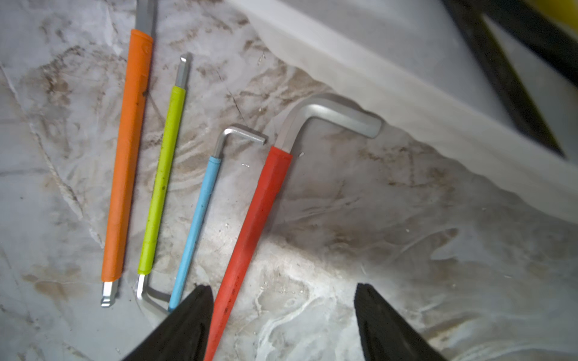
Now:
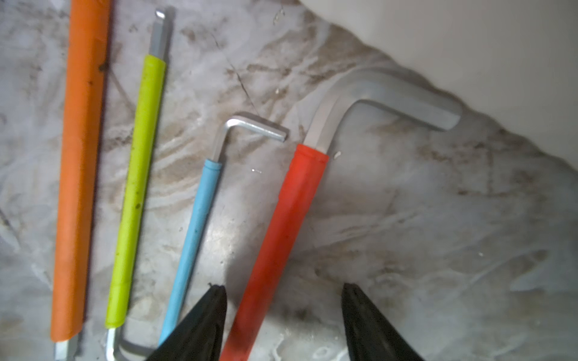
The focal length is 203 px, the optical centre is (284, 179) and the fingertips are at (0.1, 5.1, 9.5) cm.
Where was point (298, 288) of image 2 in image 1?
[274, 252]
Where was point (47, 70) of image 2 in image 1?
[108, 94]
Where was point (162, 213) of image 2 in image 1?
[180, 194]
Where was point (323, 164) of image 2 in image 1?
[288, 160]
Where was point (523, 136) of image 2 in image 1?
[428, 144]
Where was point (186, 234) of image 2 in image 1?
[195, 210]
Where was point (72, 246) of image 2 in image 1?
[119, 215]
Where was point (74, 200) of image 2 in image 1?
[122, 183]
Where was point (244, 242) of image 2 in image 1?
[236, 216]
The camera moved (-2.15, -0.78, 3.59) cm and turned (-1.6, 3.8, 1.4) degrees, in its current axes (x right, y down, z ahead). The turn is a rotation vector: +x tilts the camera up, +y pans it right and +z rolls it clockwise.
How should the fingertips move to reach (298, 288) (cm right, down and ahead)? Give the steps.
In image 1: (274, 252)
Lens distortion: small
With the camera's turn undone = (274, 252) rotated by (1.6, -3.8, -1.4) degrees = (262, 246)
Shift in y = 246 − 288 = -42 px
Pixels from centre = 246 − 179 = 67 px
Depth = (focal length × move down − pixels from centre × move ahead) ÷ shift = (203 × (-0.78) − 67 × 3.59) ÷ (-42) = (-158.34 − 240.53) ÷ (-42) = -398.87 ÷ (-42) = 9.5 cm
Right of the camera ≈ 0.7 cm
Down from the camera ≈ 4.8 cm
From the fingertips = (right, down, depth) − fingertips = (0.7, 4.8, 9.5) − (0.1, 5.1, 9.5) = (0.6, -0.3, 0.0) cm
Would closing now pinch that exact spot? yes
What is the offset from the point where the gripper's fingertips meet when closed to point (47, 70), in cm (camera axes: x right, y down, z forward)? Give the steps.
In image 1: (108, 94)
Lens distortion: small
With the camera's turn undone = (108, 94) rotated by (1.6, -3.8, -1.4) degrees = (78, 86)
Shift in x = 78 − 47 = 31 px
Pixels from centre = 78 − 284 = -206 px
Depth = (focal length × move right − pixels from centre × move ahead) ÷ shift = (203 × (-2.15) − (-206) × 3.59) ÷ 31 = (-436.45 − (-739.54)) ÷ 31 = 303.09 ÷ 31 = 9.8 cm
Right of the camera ≈ -11.5 cm
Down from the camera ≈ -4.9 cm
From the fingertips = (right, down, depth) − fingertips = (-11.5, -4.9, 9.8) − (0.1, 5.1, 9.5) = (-11.6, -10.0, 0.3) cm
Would closing now pinch that exact spot? no
